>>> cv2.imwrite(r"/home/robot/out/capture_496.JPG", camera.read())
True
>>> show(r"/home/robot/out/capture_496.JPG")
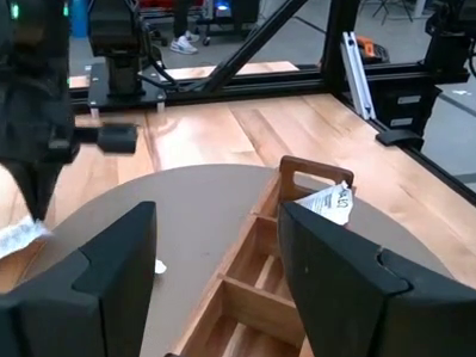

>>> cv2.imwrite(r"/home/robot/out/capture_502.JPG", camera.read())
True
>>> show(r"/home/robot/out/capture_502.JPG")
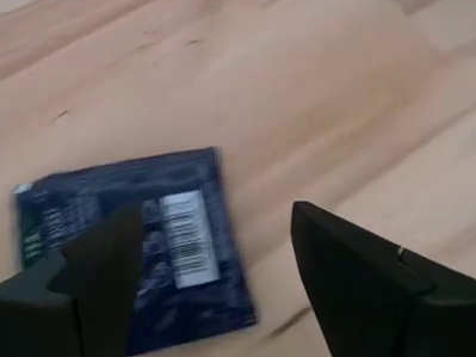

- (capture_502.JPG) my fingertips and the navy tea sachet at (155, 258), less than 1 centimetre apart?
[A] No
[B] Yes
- [A] No
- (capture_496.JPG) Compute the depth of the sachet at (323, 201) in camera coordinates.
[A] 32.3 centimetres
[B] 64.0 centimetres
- [A] 32.3 centimetres
